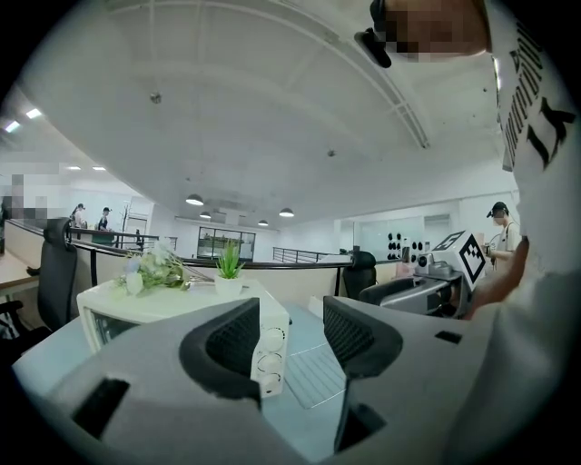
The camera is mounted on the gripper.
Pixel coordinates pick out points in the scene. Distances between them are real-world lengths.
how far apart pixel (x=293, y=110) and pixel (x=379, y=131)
1.82 meters.
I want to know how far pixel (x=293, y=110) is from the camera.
2.07 meters.
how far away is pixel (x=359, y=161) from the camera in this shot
3.22 meters.
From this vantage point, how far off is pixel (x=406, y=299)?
0.12 meters.
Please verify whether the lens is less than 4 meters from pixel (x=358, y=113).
Yes.
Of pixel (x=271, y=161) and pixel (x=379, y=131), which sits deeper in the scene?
Pixel (x=271, y=161).
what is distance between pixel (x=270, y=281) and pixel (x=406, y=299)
0.84 meters.
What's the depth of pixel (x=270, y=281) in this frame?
0.87 meters.
